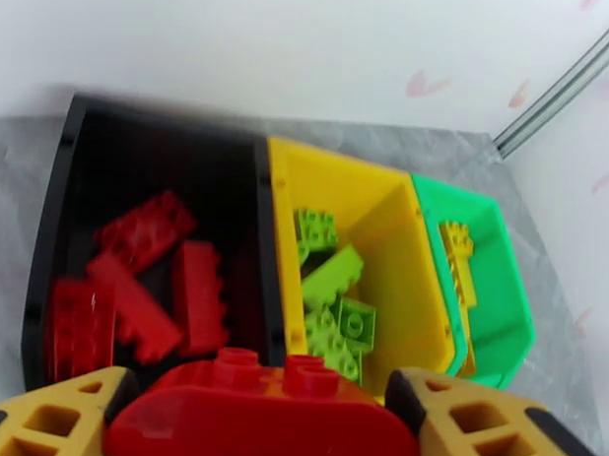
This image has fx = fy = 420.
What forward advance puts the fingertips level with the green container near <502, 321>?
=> ~0.158 m.
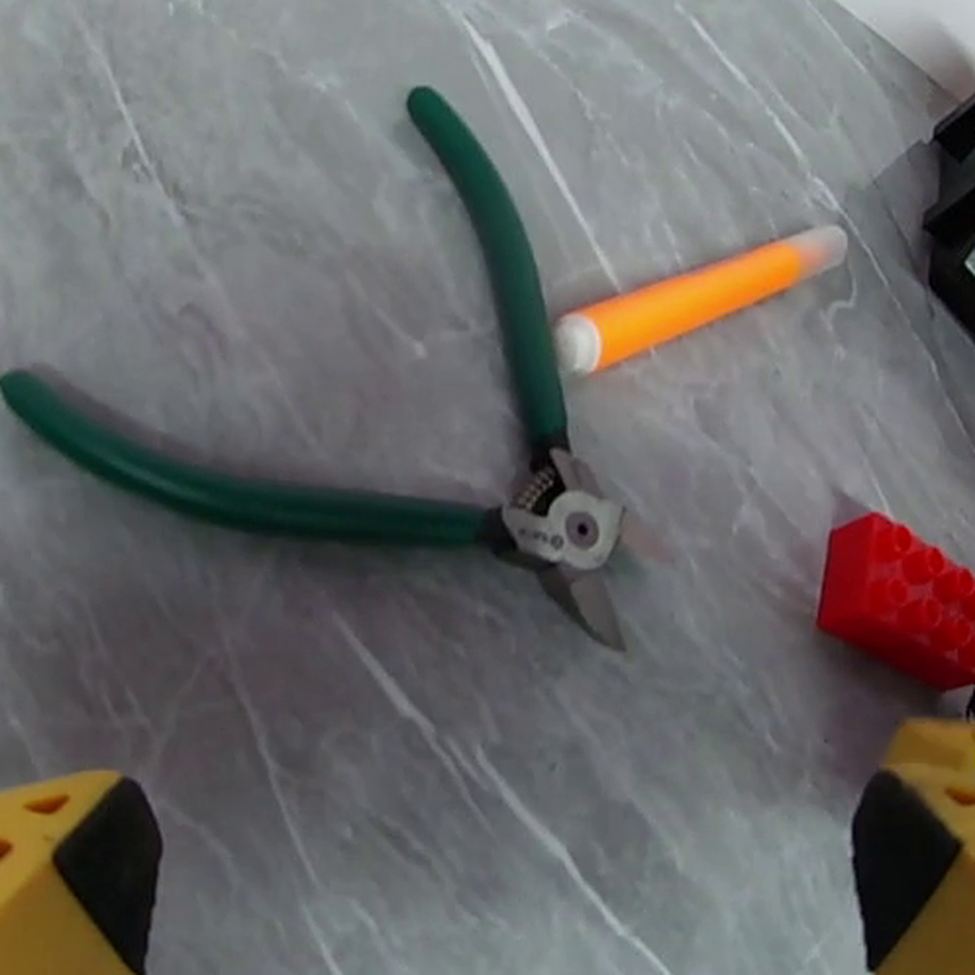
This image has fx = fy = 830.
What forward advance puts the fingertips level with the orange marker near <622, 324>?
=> ~0.136 m.
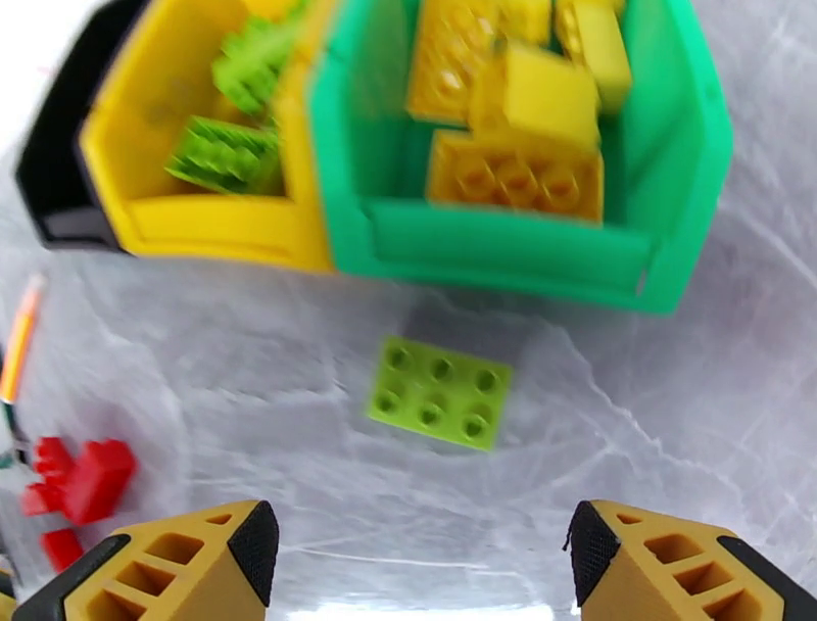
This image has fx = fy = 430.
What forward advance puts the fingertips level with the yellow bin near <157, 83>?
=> ~0.135 m.
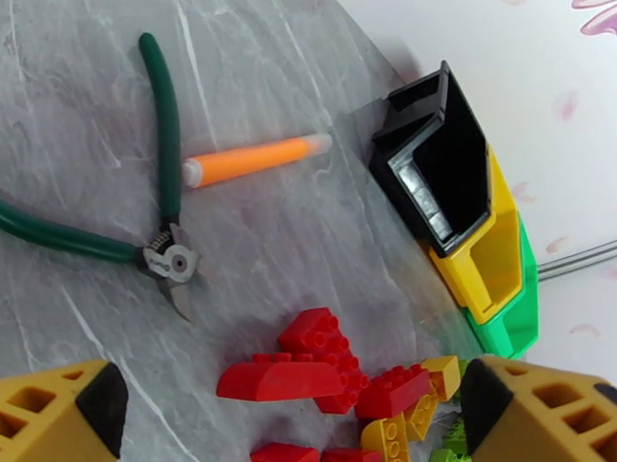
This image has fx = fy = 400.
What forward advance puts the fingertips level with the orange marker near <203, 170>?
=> ~0.123 m.
